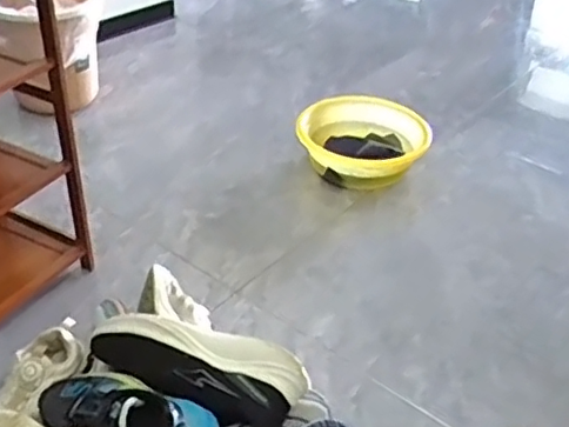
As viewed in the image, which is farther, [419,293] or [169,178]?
[169,178]

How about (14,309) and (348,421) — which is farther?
(14,309)

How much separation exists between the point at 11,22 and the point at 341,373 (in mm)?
1037

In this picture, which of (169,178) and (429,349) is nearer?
(429,349)

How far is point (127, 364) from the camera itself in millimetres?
915

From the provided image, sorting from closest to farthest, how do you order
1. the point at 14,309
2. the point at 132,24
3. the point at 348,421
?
the point at 348,421 < the point at 14,309 < the point at 132,24

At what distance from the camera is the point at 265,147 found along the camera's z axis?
164.4cm

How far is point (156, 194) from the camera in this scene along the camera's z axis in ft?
4.486

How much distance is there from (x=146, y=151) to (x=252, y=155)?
25.2cm

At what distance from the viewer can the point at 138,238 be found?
4.241 ft

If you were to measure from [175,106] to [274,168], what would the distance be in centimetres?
30.3

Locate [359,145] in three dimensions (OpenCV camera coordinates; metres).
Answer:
(0.166, -0.152, 1.538)

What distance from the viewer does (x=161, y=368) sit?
2.906 feet

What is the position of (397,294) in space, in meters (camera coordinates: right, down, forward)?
(0.200, 0.143, 1.215)

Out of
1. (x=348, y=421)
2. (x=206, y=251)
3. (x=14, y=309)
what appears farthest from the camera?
(x=206, y=251)

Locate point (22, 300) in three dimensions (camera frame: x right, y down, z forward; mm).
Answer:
(-438, 146, 1181)

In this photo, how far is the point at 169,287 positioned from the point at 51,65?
37.7 centimetres

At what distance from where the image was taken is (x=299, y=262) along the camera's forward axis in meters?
1.305

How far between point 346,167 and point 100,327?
2.206 ft

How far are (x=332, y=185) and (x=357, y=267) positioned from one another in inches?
10.80

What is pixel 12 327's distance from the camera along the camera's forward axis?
3.804 ft

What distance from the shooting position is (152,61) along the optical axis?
1800 millimetres

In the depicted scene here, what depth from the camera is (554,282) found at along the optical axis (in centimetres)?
126.7
